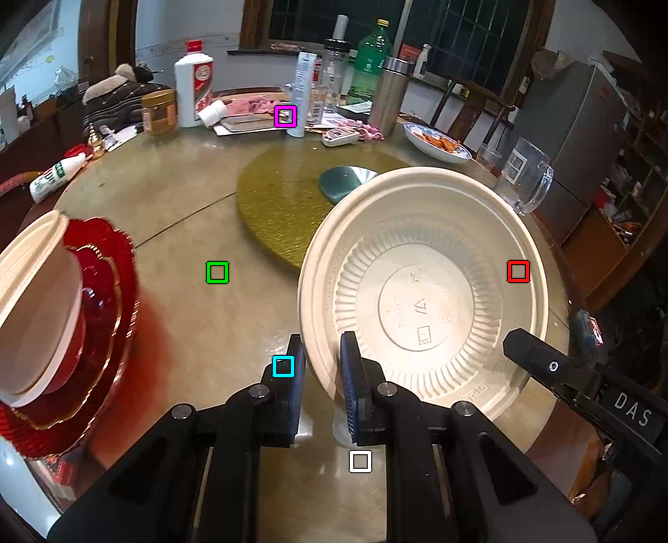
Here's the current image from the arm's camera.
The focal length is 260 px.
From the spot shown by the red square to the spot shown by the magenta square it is 53.3 cm.
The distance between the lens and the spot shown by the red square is 12.8 cm.
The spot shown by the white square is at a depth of 15.8 cm.
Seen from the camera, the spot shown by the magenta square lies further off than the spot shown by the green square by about 24.0 cm.
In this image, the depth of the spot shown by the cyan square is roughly 9.4 cm.
